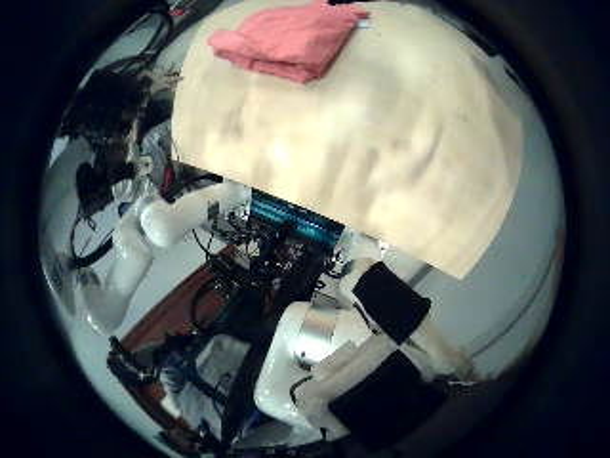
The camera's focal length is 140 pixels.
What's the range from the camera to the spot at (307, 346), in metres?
0.150
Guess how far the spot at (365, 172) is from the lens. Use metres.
0.276
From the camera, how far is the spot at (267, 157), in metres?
0.343
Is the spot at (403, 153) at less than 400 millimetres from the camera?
Yes.
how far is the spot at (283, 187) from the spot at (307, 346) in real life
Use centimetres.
33.7
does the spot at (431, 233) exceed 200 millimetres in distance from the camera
Yes.
